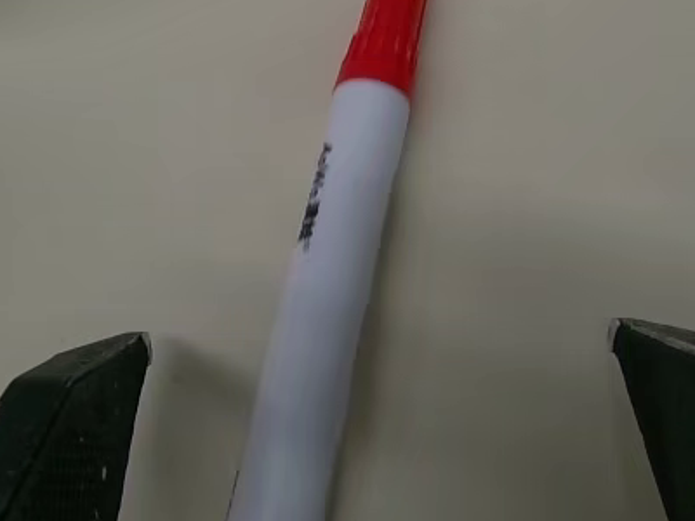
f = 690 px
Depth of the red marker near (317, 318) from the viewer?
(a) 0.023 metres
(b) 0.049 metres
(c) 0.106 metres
c
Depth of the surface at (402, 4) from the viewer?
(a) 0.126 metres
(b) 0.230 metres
a
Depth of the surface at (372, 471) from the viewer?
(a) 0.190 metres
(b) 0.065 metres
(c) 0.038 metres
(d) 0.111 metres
d
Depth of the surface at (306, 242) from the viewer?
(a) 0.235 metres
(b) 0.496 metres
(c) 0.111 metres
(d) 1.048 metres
c
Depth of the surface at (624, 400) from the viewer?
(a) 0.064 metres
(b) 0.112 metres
b
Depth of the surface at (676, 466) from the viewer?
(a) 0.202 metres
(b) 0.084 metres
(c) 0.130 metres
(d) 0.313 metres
b
